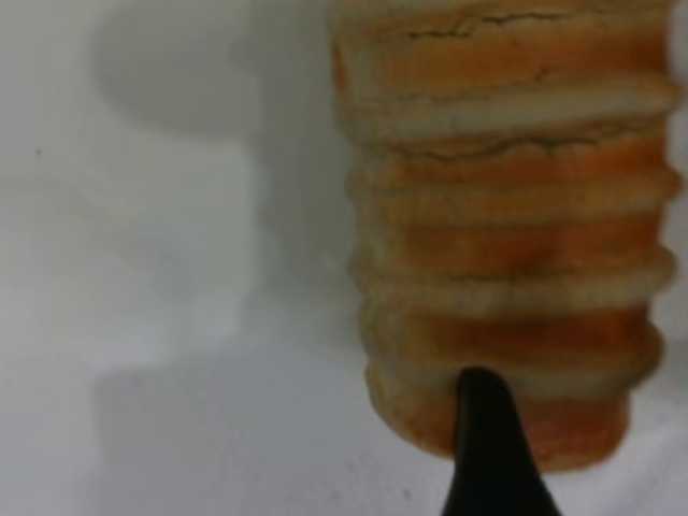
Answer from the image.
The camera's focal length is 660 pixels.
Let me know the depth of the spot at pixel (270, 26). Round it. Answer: 16 centimetres.
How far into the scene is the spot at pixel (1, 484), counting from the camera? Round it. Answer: 18 centimetres.
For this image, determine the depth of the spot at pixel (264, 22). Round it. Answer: 16 centimetres.
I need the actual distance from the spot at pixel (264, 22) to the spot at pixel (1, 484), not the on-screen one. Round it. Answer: 14 centimetres.
